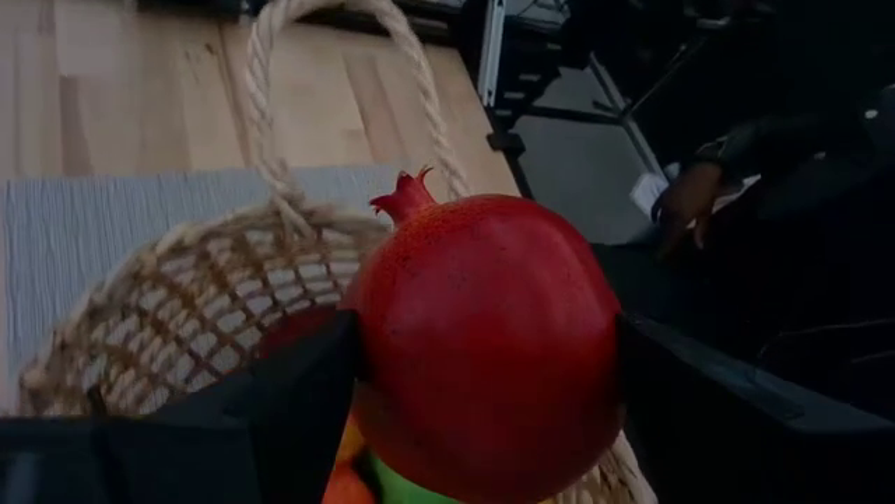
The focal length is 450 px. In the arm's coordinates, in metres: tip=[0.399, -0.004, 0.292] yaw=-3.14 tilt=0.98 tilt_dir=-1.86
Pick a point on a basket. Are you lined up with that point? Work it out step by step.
Basket: at (167, 303)
Spot straight below the gripper: (492, 335)
Offset right in the image ~ -0.110 m
Offset up in the image ~ 0.074 m
Image right, in the arm's axes = (cos(yaw), sin(yaw)) = (cos(-3.14), sin(-3.14)) = (-1.000, -0.002)
Image up, in the arm's axes = (-sin(yaw), cos(yaw)) = (0.002, -1.000)
Move = offset right * image right + offset up * image up = -0.110 * (-1.000, -0.002) + 0.074 * (0.002, -1.000) = (0.110, -0.074) m
Goal = tip + move = (0.399, -0.004) + (0.110, -0.074) = (0.509, -0.078) m
Length of the move = sqrt(0.110**2 + (-0.074)**2) = 0.133 m
Lined up (within 0.02 m)? 0.133 >= 0.02, so no
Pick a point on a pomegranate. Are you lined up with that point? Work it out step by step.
Pomegranate: at (481, 343)
Spot straight below the gripper: (492, 335)
Offset right in the image ~ -0.009 m
Offset up in the image ~ -0.009 m
Image right, in the arm's axes = (cos(yaw), sin(yaw)) = (cos(-3.14), sin(-3.14)) = (-1.000, -0.002)
Image up, in the arm's axes = (-sin(yaw), cos(yaw)) = (0.002, -1.000)
Move = offset right * image right + offset up * image up = -0.009 * (-1.000, -0.002) + (-0.009) * (0.002, -1.000) = (0.009, 0.009) m
Goal = tip + move = (0.399, -0.004) + (0.009, 0.009) = (0.408, 0.005) m
Length of the move = sqrt(0.009**2 + 0.009**2) = 0.013 m
Lined up (within 0.02 m)? 0.013 < 0.02, so yes
